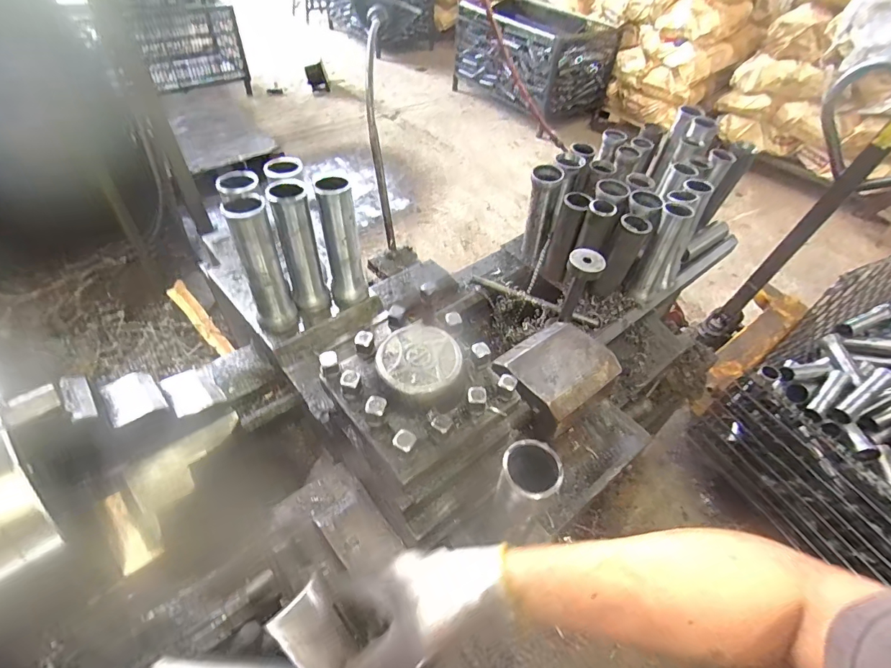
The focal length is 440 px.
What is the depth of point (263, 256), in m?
0.584
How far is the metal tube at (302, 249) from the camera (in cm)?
63.5
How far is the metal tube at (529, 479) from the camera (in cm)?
38.8
